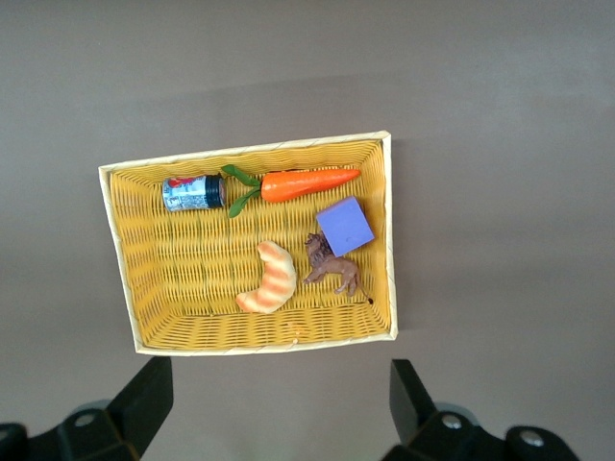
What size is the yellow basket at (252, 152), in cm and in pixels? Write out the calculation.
Physical size ≈ 38.4 cm
Edges: (119, 267), (391, 235)
Size in pixels = √((391 − 119)² + (267 − 235)²) = 274 px
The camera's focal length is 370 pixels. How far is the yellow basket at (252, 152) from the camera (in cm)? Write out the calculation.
Distance = focal length × physical size / size in pixels = 370 × 38.4 / 274 = 51.9 cm
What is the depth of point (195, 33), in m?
0.522
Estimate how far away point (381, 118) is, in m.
0.536
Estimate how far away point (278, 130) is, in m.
0.543
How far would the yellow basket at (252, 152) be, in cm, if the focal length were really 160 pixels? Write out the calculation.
Distance = focal length × physical size / size in pixels = 160 × 38.4 / 274 = 22.4 cm
